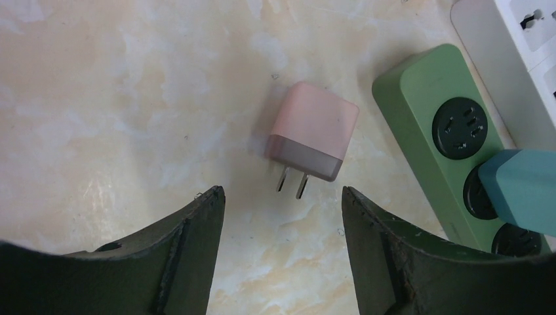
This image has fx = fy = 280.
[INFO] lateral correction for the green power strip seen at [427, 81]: right
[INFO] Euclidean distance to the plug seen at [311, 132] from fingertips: 1.4in
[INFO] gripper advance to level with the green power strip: 2.1in
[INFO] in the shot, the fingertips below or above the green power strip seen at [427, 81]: below
